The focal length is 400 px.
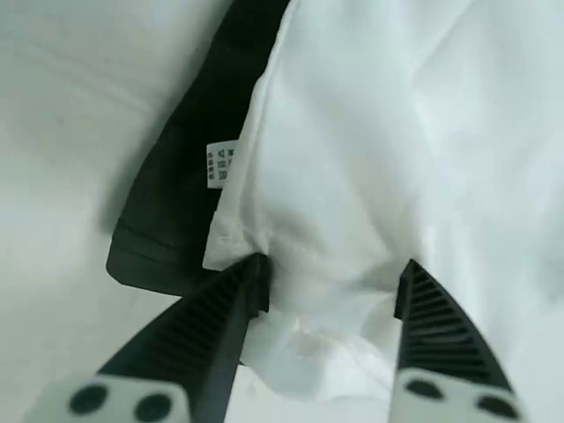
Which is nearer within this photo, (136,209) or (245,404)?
(136,209)

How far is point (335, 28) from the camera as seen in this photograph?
5.28 inches

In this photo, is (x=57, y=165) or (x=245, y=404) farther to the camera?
(x=245, y=404)

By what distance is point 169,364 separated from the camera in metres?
0.086

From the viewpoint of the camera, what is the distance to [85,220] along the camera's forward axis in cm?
14.7

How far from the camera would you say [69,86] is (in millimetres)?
135

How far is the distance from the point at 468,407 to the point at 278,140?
0.313 ft

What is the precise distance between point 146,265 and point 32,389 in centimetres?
7.4

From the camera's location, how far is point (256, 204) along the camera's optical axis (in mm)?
137

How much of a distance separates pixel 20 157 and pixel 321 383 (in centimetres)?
13.3

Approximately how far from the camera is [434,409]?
0.237 ft

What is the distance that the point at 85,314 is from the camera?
6.11 inches

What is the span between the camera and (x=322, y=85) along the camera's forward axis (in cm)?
13.7

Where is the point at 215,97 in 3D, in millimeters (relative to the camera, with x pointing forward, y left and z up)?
(138, 26, 40)

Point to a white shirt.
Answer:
(370, 133)

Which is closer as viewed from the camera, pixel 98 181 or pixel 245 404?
pixel 98 181

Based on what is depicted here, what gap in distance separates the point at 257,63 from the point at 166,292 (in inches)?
3.44

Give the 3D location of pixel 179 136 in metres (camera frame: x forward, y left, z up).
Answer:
(0.138, 0.038, 0.026)
